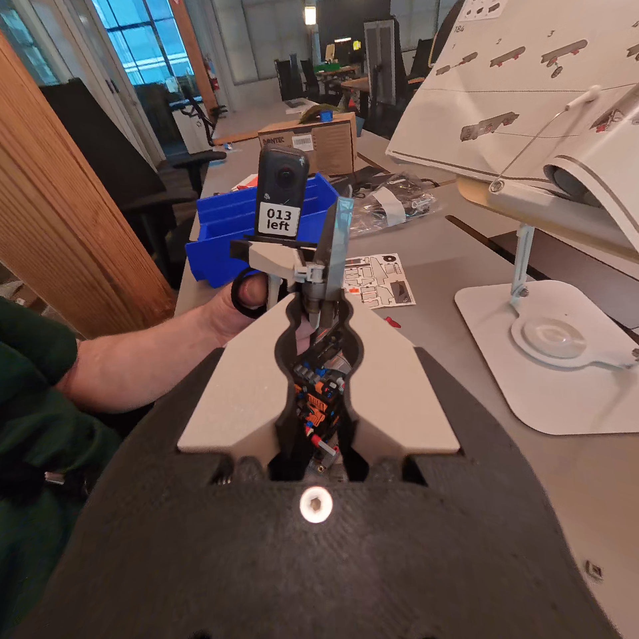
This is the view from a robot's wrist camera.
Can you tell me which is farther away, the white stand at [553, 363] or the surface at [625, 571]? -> The white stand at [553, 363]
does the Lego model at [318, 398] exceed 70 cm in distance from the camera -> No
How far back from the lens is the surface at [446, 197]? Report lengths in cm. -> 65.7 cm
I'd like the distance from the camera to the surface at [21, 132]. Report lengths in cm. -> 41.9 cm
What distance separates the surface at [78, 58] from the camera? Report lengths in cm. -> 323.0 cm
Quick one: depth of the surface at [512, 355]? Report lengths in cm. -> 32.4 cm
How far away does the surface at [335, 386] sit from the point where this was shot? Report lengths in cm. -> 27.9 cm
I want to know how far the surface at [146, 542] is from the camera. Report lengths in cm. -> 4.5 cm
